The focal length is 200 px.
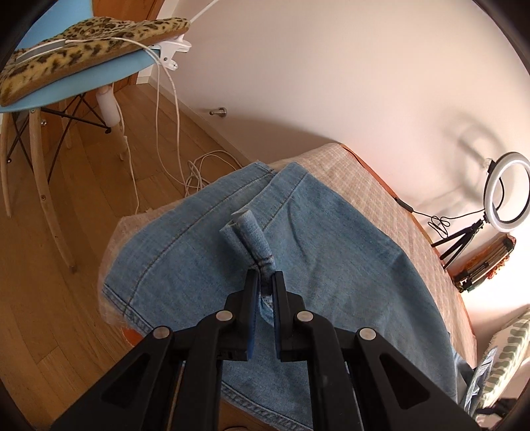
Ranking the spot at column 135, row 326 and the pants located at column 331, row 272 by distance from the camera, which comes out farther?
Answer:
The pants located at column 331, row 272
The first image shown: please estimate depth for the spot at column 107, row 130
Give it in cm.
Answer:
36.5 cm
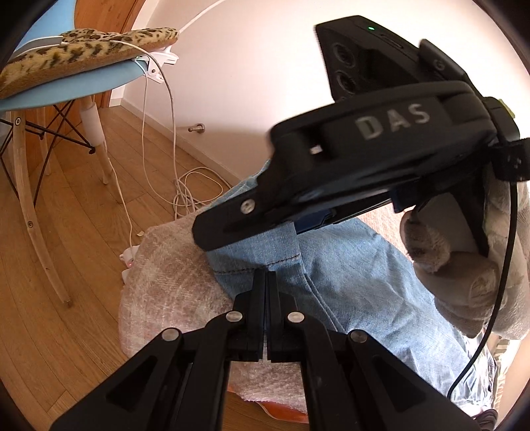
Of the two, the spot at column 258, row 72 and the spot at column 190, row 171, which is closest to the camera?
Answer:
The spot at column 258, row 72
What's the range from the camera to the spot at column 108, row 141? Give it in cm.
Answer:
67.4 cm
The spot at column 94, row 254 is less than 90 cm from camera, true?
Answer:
Yes
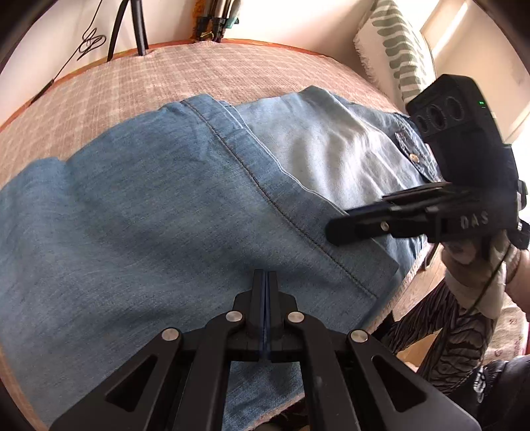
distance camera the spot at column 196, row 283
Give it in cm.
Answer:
11.4 cm
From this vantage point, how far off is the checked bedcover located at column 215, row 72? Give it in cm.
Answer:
24.4 cm
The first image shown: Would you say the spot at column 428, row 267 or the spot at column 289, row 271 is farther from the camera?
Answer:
The spot at column 428, row 267
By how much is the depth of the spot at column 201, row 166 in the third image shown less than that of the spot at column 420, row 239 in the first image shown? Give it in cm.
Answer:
26.8 cm
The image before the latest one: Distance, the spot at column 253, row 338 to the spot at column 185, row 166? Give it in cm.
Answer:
86.0 cm
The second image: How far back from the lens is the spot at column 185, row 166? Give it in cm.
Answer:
80.7 cm
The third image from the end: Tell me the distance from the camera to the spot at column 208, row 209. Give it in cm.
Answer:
17.1 cm
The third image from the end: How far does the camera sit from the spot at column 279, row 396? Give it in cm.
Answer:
10.4 cm
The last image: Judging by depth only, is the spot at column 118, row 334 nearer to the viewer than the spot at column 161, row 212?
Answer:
Yes
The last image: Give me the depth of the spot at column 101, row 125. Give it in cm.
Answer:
15.1 cm
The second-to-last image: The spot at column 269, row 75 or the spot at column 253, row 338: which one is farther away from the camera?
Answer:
The spot at column 269, row 75
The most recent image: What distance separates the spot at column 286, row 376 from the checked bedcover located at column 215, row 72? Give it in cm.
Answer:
36.5 cm
